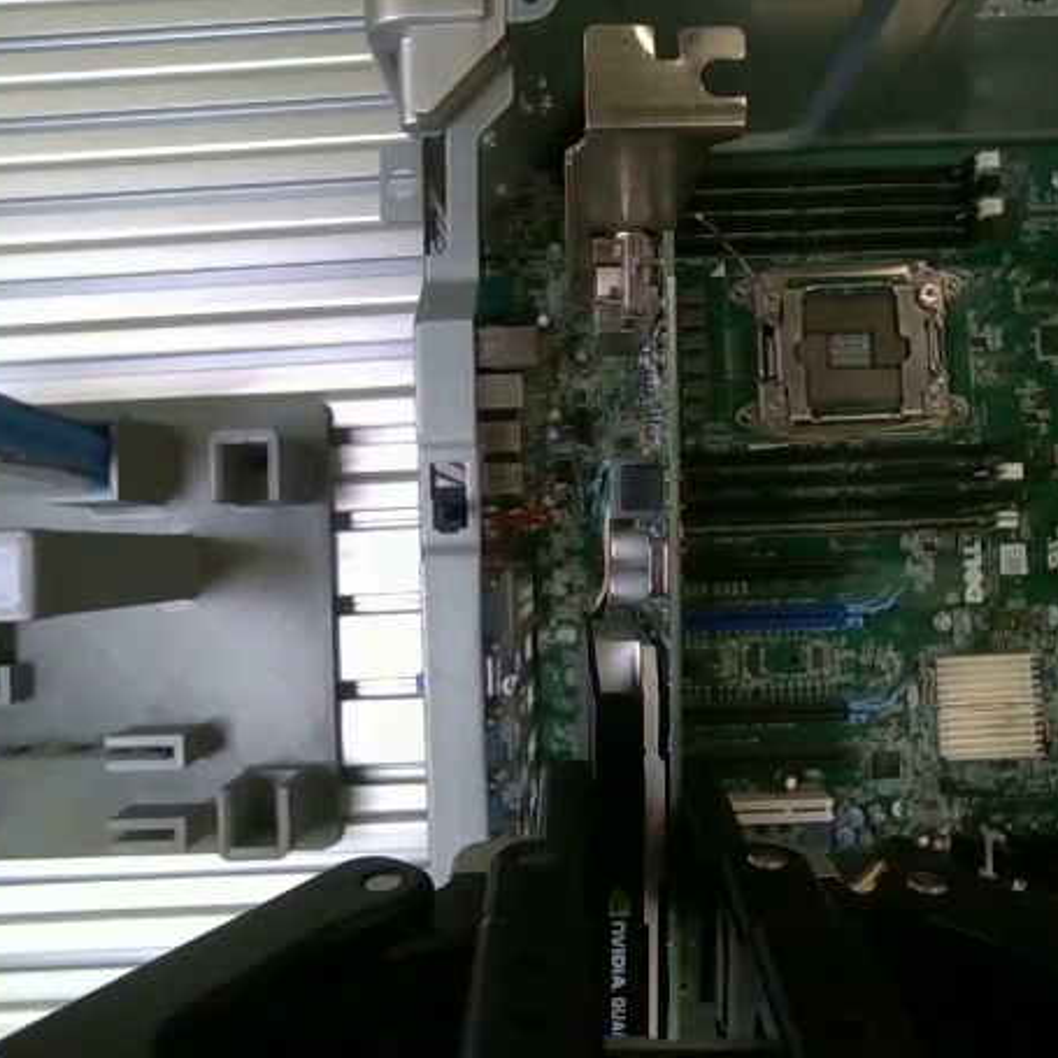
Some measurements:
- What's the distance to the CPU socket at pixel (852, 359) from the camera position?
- ~40.2 centimeters
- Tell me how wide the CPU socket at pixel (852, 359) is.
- ~8.0 centimeters
